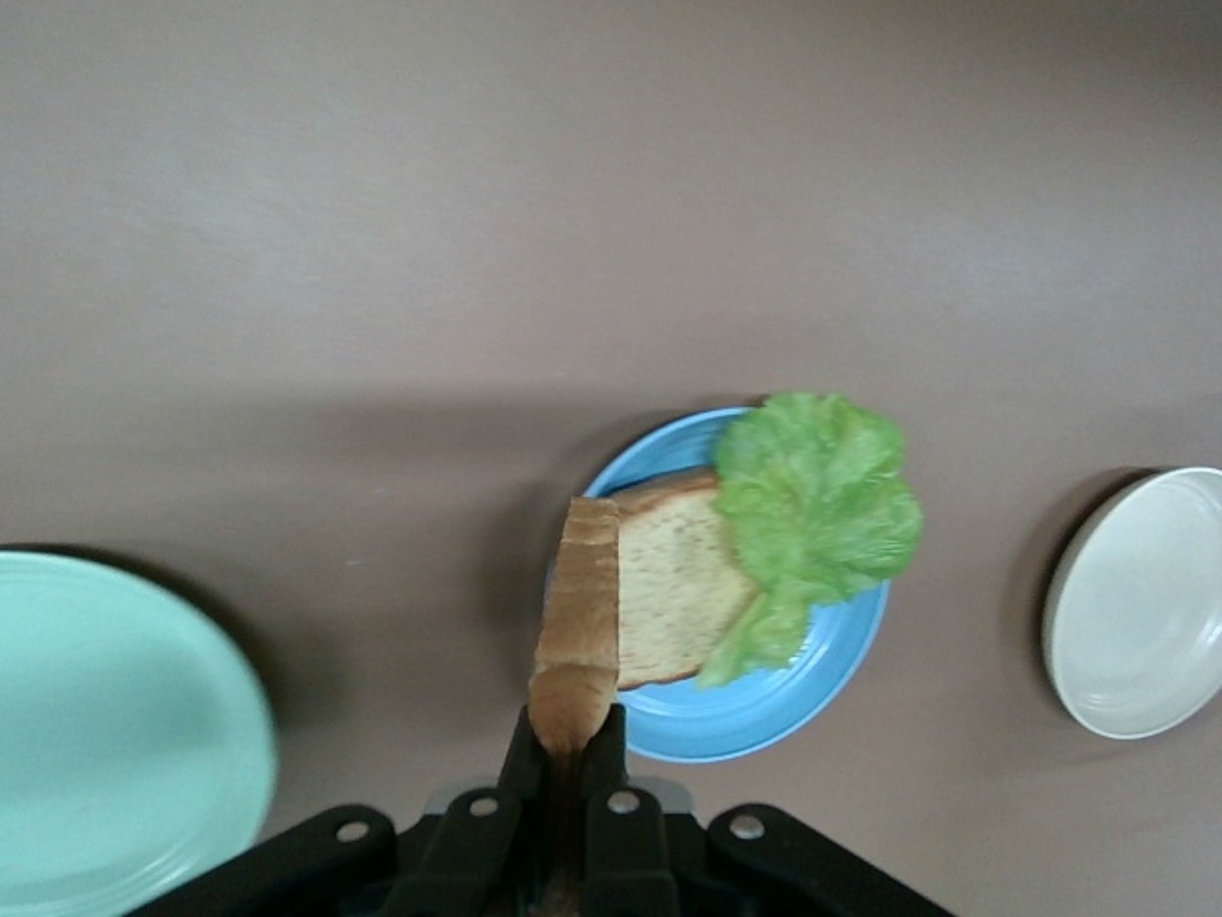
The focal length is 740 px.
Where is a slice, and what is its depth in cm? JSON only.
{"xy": [684, 591], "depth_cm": 38.0}
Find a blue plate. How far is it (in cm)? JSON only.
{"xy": [684, 725], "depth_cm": 41.6}
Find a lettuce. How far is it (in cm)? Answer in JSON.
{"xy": [821, 511], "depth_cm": 38.6}
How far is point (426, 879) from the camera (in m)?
0.092
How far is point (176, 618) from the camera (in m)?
0.320
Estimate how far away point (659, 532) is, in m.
0.363
